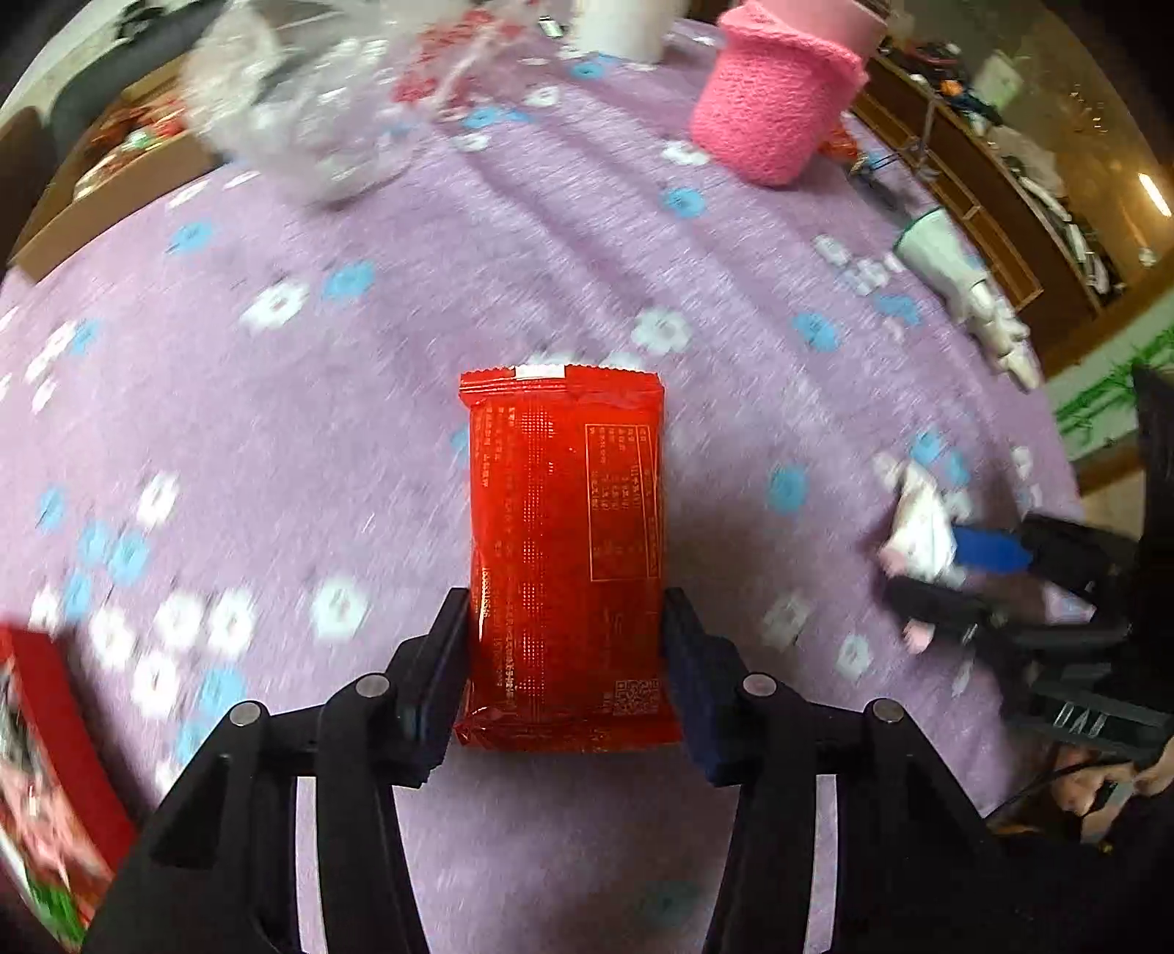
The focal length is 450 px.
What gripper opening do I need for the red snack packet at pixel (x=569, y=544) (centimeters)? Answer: The real width of the red snack packet at pixel (x=569, y=544) is roughly 4.8 centimeters.
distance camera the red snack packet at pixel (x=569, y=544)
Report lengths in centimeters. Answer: From the lens, the red snack packet at pixel (x=569, y=544) is about 11.2 centimeters away.
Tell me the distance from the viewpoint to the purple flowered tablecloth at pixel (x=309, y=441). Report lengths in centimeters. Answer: The purple flowered tablecloth at pixel (x=309, y=441) sits 13.1 centimeters from the camera.
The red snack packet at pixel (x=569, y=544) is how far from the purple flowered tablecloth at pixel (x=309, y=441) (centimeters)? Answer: The 3D distance between the purple flowered tablecloth at pixel (x=309, y=441) and the red snack packet at pixel (x=569, y=544) comes to 9.1 centimeters.
